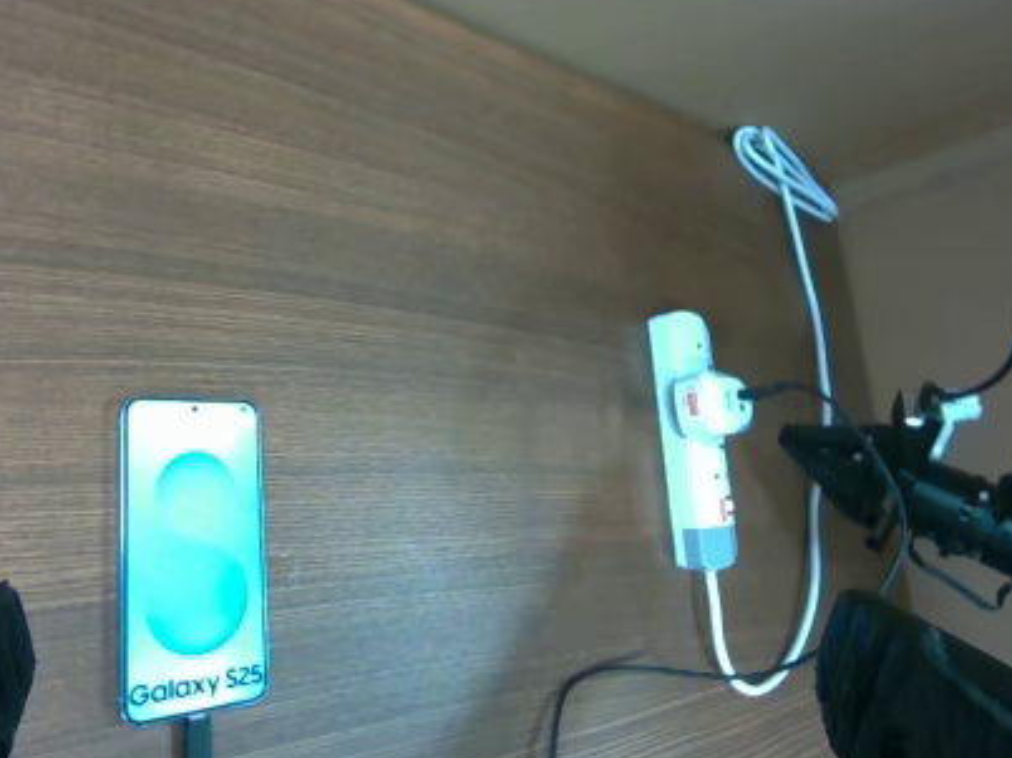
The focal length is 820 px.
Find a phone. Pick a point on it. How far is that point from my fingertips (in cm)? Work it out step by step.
Where the fingertips would meet: at (429, 628), depth ≈ 9.5 cm
Phone: at (192, 567), depth ≈ 38.3 cm
Ahead = object depth - fingertip depth = 38.3 - 9.5 = 28.8 cm
Right of the fingertips ≈ -11.4 cm
Down from the fingertips ≈ 7.4 cm
Straight-line distance = √(ahead² + right² + down²) = √(28.8² + (-11.4)² + 7.4²) = 31.8 cm
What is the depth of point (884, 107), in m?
0.800
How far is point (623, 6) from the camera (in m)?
0.611
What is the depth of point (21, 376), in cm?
36.0
